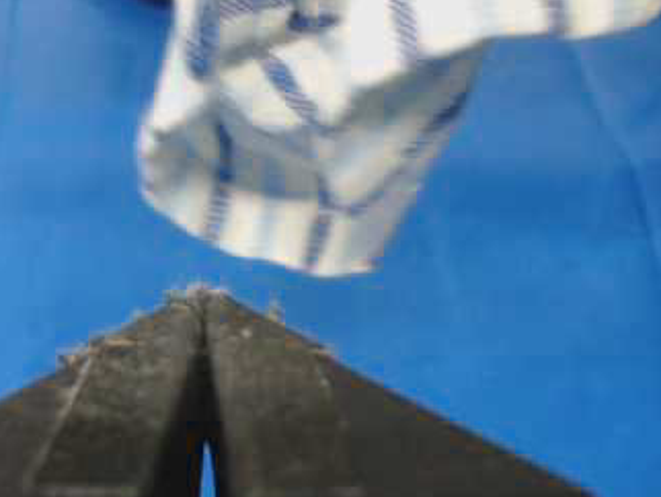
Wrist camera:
Question: I want to know how far pixel [625, 341] is from the camera. Use metres.
Answer: Approximately 0.535m

Question: distance camera pixel [557, 169]
Use metres.
Answer: Approximately 0.617m

Question: depth of pixel [89, 235]
Use metres.
Answer: Approximately 0.555m

Question: I'd like the distance from the camera to pixel [366, 350]. Use metres.
Answer: Approximately 0.520m

Question: If I'm looking through this camera, how far away is pixel [647, 413]? Use metres.
Answer: Approximately 0.507m

Question: What's the spatial distance between pixel [625, 341] and pixel [146, 72]? Use metres.
Answer: Approximately 0.268m

Question: How far does pixel [520, 83] lie from the point of view of this shot? Use metres.
Answer: Approximately 0.670m

